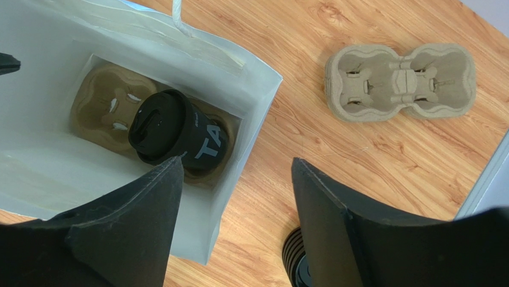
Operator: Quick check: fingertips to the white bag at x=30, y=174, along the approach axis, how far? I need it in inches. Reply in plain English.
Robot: The white bag at x=30, y=174 lies ahead of the gripper tips, along the gripper axis, by 0.5 inches.
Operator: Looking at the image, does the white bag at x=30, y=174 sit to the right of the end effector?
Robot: No.
